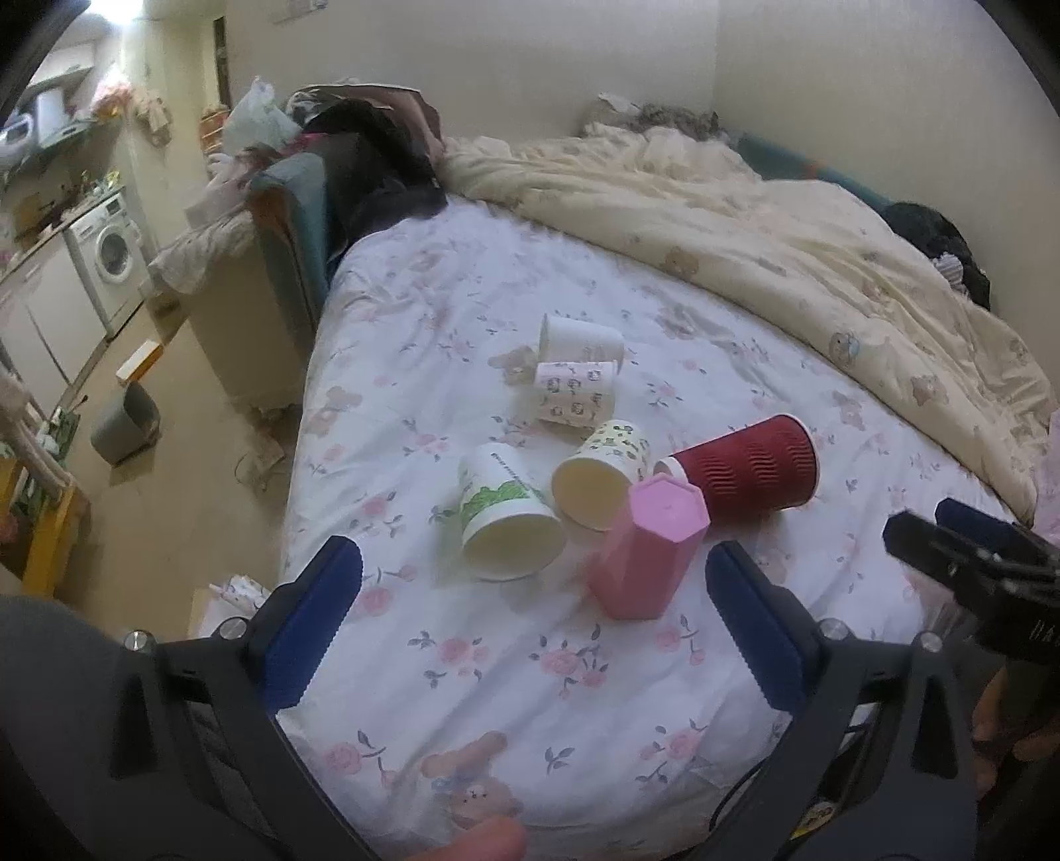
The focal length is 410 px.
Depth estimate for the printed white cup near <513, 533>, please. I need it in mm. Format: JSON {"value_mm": 254}
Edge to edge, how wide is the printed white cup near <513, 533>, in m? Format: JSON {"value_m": 0.058}
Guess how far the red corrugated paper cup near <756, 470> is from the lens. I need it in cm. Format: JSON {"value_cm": 28.1}
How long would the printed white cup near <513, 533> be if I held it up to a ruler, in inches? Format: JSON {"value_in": 3.9}
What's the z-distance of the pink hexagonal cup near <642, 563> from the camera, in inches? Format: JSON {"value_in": 8.9}
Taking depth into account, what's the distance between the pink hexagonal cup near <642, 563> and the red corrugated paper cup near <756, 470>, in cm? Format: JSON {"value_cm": 13.0}
